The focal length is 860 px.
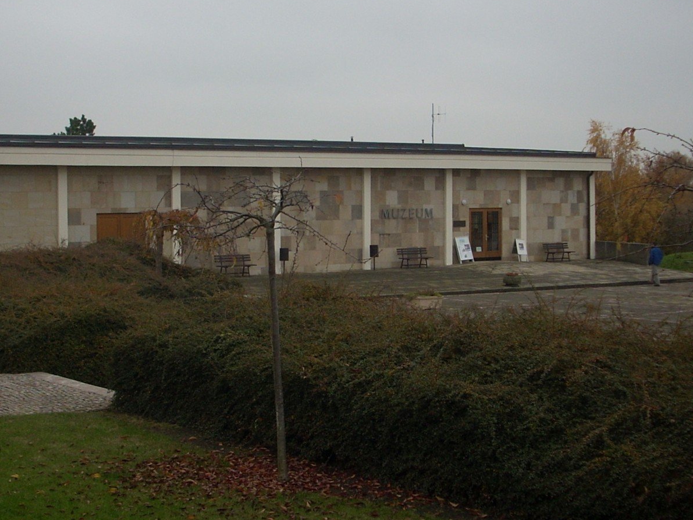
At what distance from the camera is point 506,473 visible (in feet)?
22.2

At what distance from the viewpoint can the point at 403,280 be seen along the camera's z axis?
94.2 ft

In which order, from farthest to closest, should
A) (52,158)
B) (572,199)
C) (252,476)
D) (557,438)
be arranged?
(572,199) > (52,158) > (252,476) > (557,438)

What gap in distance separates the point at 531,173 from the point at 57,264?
2296 cm

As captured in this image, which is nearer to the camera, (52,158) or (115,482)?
(115,482)

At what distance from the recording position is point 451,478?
7.16m

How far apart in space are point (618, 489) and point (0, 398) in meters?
8.13

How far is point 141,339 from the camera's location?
424 inches

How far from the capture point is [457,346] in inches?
327

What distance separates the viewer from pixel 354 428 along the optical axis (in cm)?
799

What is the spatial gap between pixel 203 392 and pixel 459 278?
20.6 meters

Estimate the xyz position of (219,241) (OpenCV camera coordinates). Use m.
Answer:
(-1.28, -0.19, 8.63)

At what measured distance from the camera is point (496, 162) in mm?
35180

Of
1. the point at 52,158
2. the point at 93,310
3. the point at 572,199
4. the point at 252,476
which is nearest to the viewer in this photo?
the point at 252,476

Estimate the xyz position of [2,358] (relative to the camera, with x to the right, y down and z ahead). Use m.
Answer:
(-5.37, 1.53, 13.38)

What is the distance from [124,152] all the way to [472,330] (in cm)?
2228

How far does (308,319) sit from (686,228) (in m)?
5.30

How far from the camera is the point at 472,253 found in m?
35.3

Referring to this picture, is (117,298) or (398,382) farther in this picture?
(117,298)

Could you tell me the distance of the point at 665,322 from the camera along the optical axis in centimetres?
764

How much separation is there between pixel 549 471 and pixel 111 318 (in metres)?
8.48

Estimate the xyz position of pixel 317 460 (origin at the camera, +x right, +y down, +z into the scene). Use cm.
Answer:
(-28, 193, 838)

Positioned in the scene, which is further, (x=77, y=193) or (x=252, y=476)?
(x=77, y=193)
